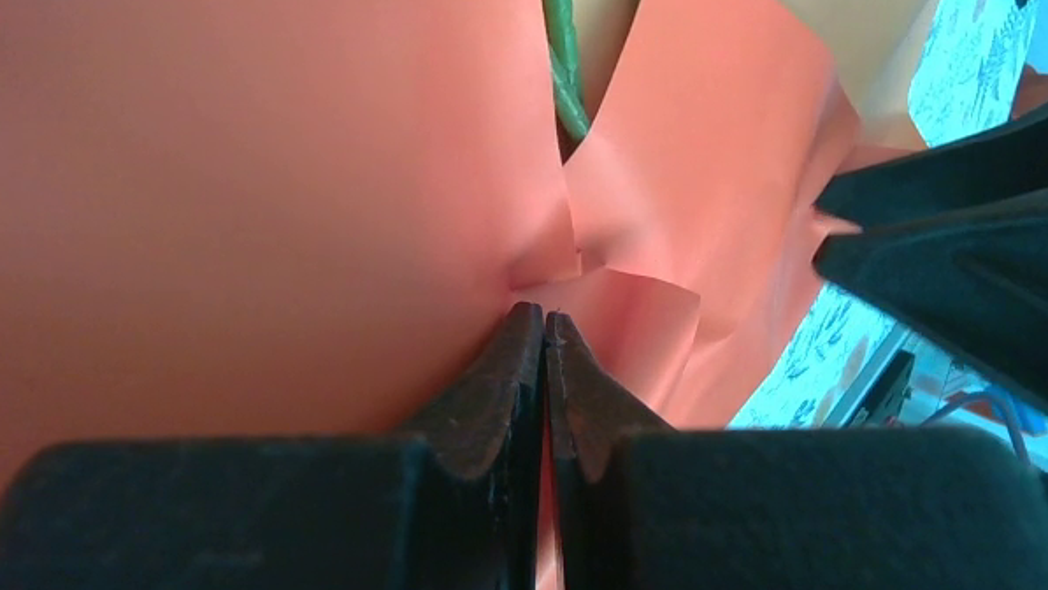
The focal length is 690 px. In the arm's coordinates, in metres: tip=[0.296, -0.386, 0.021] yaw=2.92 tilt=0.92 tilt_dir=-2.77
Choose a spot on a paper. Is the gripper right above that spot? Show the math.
Paper: pixel (244, 76)
Spot straight below the gripper: (530, 316)
Error right in the picture ≈ -0.054 m
Error up in the picture ≈ 0.059 m
Picture right, in the arm's axes = (cos(yaw), sin(yaw)) = (cos(2.92), sin(2.92)) = (-0.976, 0.220)
Picture up, in the arm's axes = (-sin(yaw), cos(yaw)) = (-0.220, -0.976)
Move = error right * picture right + error up * picture up = -0.054 * (-0.976, 0.220) + 0.059 * (-0.220, -0.976) = (0.040, -0.069) m
Goal = tip + move = (0.296, -0.386) + (0.040, -0.069) = (0.336, -0.455) m
Distance to move = sqrt(0.040^2 + (-0.069)^2) = 0.080 m
Lined up (within 0.02 m)? 0.080 >= 0.02, so no
